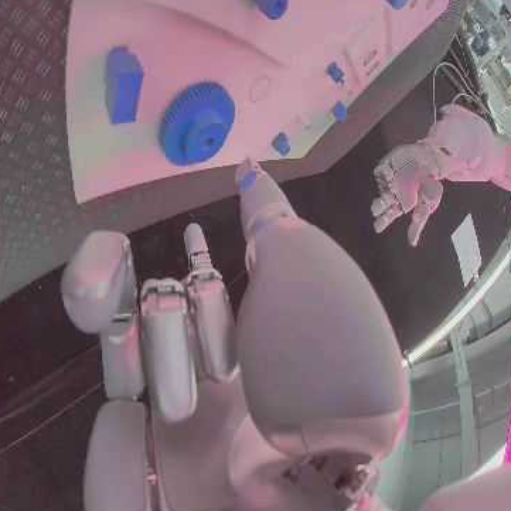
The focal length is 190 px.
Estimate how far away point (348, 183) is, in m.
0.88
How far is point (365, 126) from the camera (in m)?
0.48
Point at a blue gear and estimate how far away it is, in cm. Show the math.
Pixel: (196, 125)
Opposite edges: (165, 156), (228, 94)
Size in pixels = sqrt((228 - 165)**2 + (156 - 94)**2) = 88 px
Physical size ~ 5.6 cm
Depth = focal length * physical size / size in pixels = 190 * 5.6 / 88 = 12.1 cm
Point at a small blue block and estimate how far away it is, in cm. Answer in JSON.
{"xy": [125, 74], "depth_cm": 5.1}
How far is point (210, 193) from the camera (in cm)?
25.9
